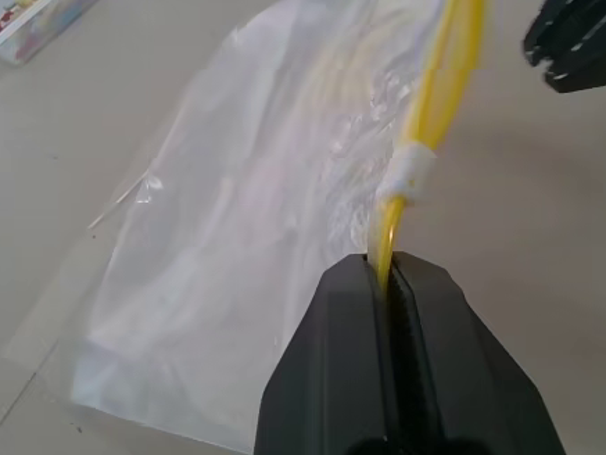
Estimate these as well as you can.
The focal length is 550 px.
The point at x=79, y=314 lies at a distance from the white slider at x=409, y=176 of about 17.7 cm.
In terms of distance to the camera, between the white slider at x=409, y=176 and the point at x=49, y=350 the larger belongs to the point at x=49, y=350.
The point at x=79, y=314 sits 22.8 cm from the camera.
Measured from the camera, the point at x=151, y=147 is 27.4 cm away.
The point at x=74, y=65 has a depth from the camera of 35.9 cm.
